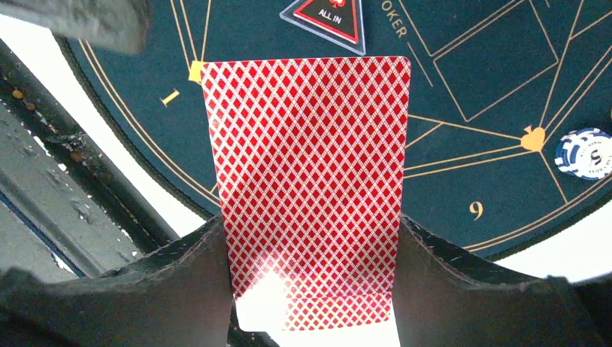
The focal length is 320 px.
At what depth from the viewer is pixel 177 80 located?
0.861ft

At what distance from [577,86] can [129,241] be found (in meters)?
0.412

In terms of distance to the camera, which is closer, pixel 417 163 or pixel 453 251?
pixel 453 251

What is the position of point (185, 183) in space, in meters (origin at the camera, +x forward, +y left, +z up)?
(0.280, 0.104, -0.008)

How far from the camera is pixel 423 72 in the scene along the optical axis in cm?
26.2

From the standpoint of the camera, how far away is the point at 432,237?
0.097 meters

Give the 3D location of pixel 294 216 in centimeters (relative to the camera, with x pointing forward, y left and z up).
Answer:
(11.3, 0.4, -1.5)

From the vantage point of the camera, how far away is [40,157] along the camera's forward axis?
277 millimetres

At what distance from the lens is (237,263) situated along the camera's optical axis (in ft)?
0.395

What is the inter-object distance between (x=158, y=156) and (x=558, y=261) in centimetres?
38.2

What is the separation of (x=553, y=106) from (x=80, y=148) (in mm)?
409

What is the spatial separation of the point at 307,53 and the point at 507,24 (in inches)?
6.45

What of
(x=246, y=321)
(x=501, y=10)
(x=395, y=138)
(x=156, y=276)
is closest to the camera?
(x=156, y=276)

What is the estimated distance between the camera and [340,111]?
0.325ft

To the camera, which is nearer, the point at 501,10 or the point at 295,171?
the point at 295,171

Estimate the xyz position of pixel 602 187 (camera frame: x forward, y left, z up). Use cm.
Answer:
(28.3, -26.8, -1.2)

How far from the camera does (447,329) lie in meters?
0.073

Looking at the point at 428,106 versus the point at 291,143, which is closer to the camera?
the point at 291,143

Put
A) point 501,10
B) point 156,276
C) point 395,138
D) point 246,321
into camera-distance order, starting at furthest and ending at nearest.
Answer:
point 501,10 → point 246,321 → point 395,138 → point 156,276

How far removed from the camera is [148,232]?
303mm

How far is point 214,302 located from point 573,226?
338mm

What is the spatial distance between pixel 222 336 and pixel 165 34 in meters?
0.233

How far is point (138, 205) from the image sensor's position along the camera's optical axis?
0.295 metres
